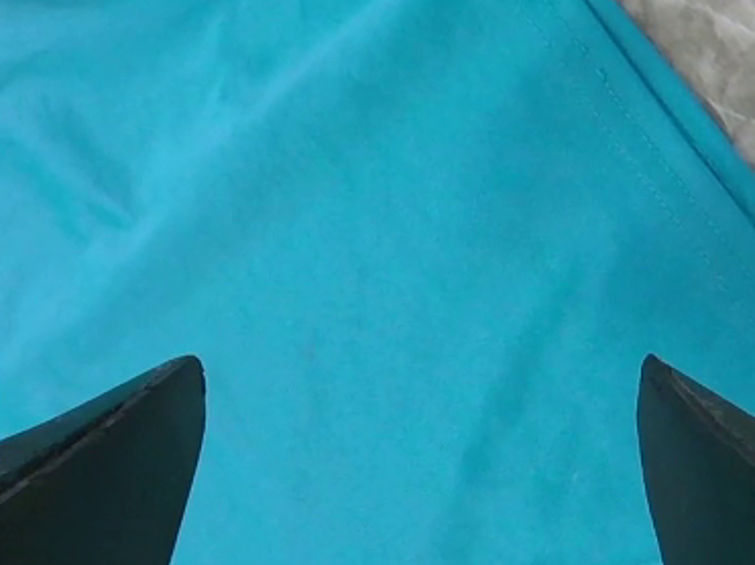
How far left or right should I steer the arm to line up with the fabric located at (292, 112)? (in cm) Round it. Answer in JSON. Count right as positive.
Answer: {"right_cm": -5}
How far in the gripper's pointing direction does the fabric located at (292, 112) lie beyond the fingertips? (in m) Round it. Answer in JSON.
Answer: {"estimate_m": 0.15}
